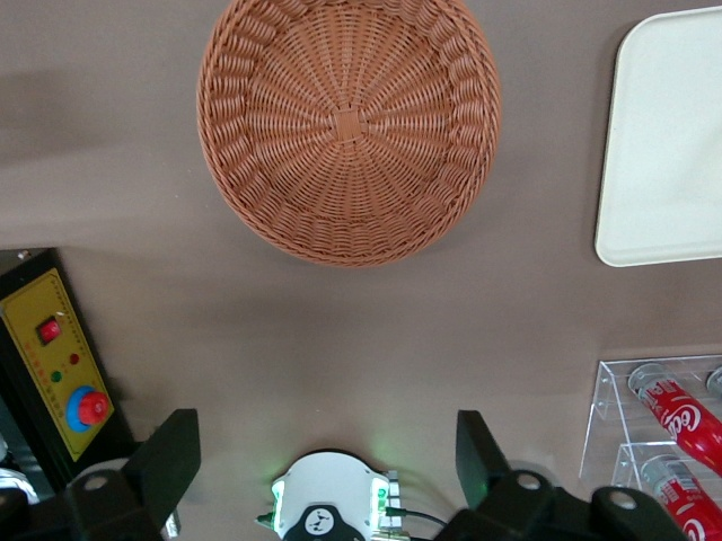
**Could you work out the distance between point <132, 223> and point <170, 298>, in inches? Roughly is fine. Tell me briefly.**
Going straight from point <132, 223> to point <170, 298> covers 4 inches.

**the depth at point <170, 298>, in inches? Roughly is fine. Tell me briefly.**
Along the camera's viewing axis, point <170, 298> is 22 inches out.

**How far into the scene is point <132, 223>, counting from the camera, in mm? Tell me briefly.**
Point <132, 223> is at a depth of 527 millimetres.

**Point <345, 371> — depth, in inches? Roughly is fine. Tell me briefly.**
In this image, the depth of point <345, 371> is roughly 24 inches.

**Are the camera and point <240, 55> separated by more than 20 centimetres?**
yes

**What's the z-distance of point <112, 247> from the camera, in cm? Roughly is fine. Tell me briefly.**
Seen from the camera, point <112, 247> lies at a depth of 54 centimetres.

